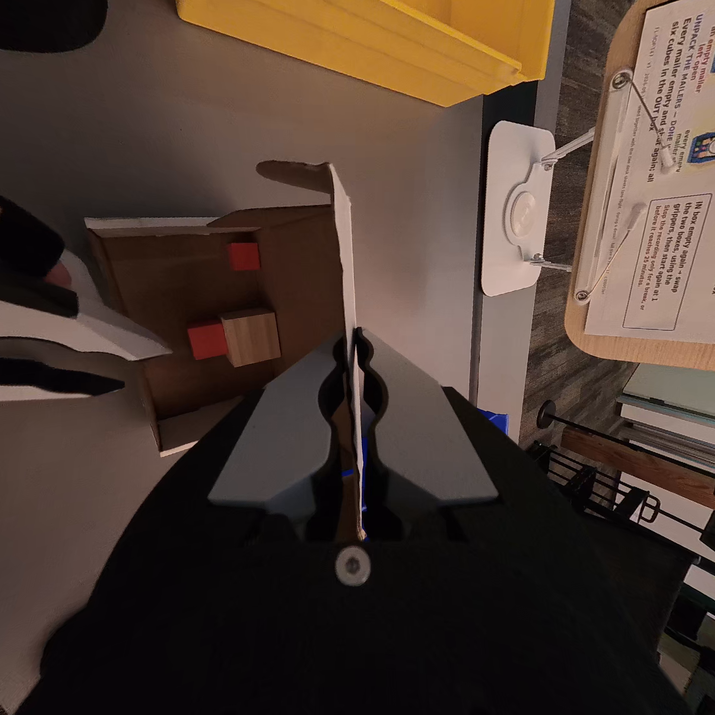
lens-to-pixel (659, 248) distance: 0.296 m
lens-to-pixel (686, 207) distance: 0.278 m
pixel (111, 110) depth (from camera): 0.196 m
